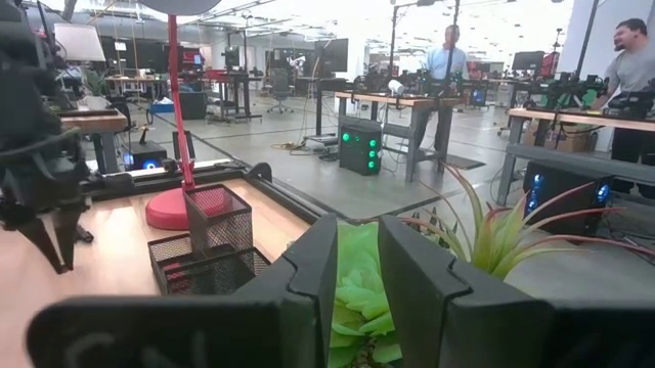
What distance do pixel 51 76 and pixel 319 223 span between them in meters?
0.421

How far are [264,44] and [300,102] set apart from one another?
0.943 metres

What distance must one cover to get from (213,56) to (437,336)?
5025 mm

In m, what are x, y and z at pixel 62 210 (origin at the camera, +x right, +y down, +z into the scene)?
(-0.303, 0.030, 0.375)

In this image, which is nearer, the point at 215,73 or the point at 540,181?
the point at 540,181

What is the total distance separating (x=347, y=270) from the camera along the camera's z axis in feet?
0.574

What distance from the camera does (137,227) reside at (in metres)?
0.553

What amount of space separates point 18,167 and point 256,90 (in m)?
4.795

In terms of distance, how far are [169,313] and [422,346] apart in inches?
2.25

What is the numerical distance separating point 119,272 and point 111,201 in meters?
0.286

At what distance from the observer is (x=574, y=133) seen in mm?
2950

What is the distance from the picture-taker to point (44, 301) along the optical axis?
0.372 m

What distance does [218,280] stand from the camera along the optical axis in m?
0.389

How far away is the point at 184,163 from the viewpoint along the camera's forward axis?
58.4cm

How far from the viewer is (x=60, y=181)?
0.339 m

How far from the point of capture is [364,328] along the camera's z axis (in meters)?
0.151

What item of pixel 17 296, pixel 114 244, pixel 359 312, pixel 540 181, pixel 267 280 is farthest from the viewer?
pixel 540 181

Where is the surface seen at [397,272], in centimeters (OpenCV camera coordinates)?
(1.8, 2.3, 8.6)

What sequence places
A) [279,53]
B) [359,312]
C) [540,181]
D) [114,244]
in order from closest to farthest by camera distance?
[359,312], [114,244], [540,181], [279,53]

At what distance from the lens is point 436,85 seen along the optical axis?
318.3 centimetres

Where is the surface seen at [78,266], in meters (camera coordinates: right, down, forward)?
(-0.335, 0.111, 0.440)

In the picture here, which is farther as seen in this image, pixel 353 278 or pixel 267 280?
pixel 353 278

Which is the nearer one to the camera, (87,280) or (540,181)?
(87,280)
